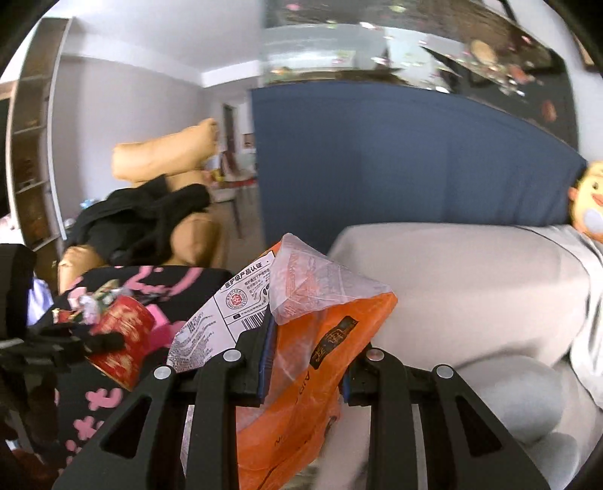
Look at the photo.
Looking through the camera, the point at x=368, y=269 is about 25.2 centimeters away.
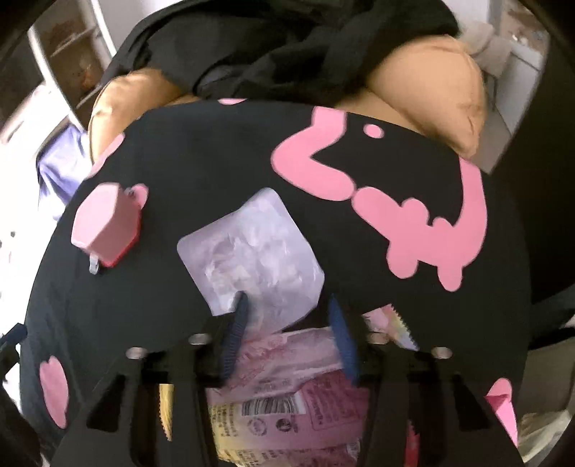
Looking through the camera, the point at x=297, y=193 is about 16.3 centimeters away.
